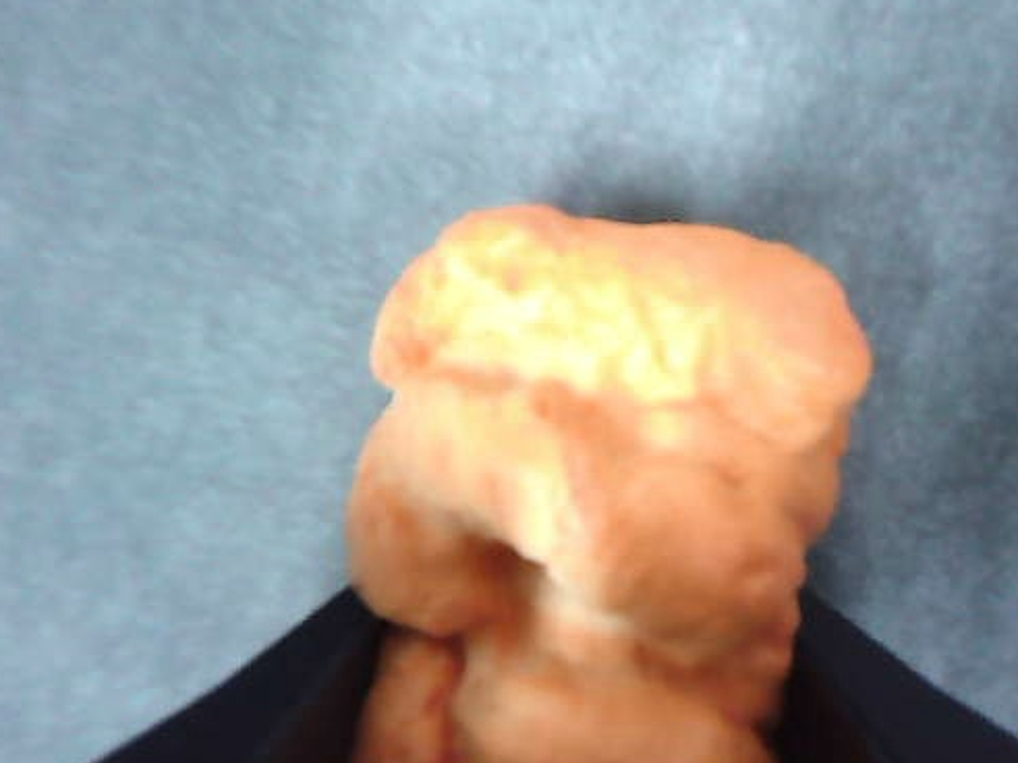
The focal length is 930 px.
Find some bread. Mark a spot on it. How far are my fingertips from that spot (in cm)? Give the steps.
Where the fingertips would meet: pixel (575, 578), depth ~ 12.3 cm
Bread: pixel (596, 486), depth ~ 8.0 cm
Ahead = object depth - fingertip depth = 8.0 - 12.3 = -4.3 cm
Right of the fingertips ~ 0.1 cm
Down from the fingertips ~ -1.8 cm
Straight-line distance = sqrt(ahead**2 + right**2 + down**2) = sqrt((-4.3)**2 + 0.1**2 + (-1.8)**2) = 4.7 cm
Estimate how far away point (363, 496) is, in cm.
9.0
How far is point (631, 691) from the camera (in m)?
0.08
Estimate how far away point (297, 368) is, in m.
0.14
